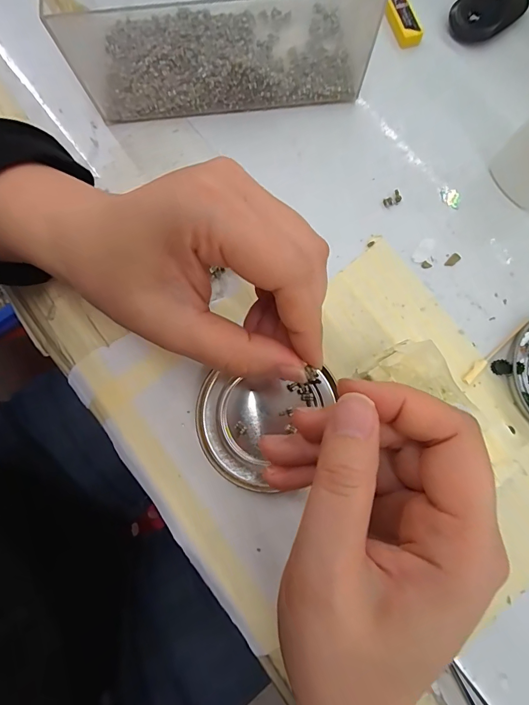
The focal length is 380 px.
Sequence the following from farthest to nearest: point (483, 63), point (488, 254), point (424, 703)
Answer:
point (483, 63) → point (488, 254) → point (424, 703)

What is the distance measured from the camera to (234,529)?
0.21 m

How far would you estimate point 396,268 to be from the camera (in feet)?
0.76

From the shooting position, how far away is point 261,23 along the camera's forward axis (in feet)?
0.86

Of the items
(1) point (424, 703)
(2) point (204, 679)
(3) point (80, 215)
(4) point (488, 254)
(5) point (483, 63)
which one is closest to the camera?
(3) point (80, 215)

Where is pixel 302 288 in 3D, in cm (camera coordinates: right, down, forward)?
(1.4, -2.3, 13.4)

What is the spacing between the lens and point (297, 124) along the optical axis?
0.824ft

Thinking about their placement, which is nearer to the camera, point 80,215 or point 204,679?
point 80,215

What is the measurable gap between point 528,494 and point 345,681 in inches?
5.96

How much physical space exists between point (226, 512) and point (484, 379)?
166mm

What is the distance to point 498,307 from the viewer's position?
226 mm

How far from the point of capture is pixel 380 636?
11.2cm

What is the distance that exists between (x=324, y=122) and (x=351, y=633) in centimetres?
27.7

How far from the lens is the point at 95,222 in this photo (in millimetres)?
150

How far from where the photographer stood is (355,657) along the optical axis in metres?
0.11

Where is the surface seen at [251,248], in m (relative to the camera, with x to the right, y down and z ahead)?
(-0.004, -0.035, 0.126)

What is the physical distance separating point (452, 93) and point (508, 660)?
1.146 feet

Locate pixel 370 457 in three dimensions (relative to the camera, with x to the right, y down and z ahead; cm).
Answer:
(3.4, 3.4, 12.2)

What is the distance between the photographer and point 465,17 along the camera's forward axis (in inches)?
10.02

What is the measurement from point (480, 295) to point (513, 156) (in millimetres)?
86

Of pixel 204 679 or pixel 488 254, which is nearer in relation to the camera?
pixel 488 254

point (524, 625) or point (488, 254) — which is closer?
point (524, 625)
